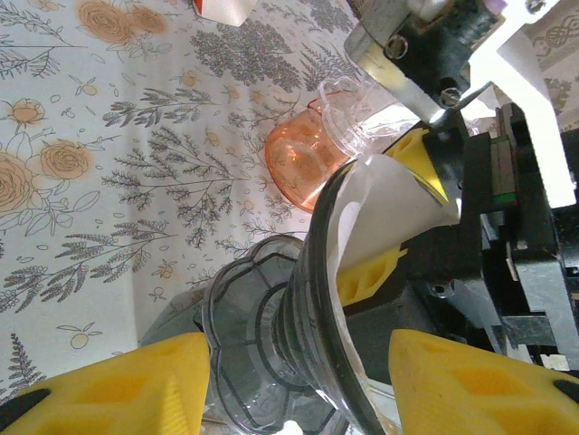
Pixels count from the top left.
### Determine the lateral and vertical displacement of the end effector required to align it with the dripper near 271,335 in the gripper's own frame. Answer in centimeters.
left: 1.1 centimeters, down: 3.9 centimeters

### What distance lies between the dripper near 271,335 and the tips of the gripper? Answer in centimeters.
6.0 centimeters

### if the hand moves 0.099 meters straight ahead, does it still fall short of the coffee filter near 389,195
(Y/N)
N

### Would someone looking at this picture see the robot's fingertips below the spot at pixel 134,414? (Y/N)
N

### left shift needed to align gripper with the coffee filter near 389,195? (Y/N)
N

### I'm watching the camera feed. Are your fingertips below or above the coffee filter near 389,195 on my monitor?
below

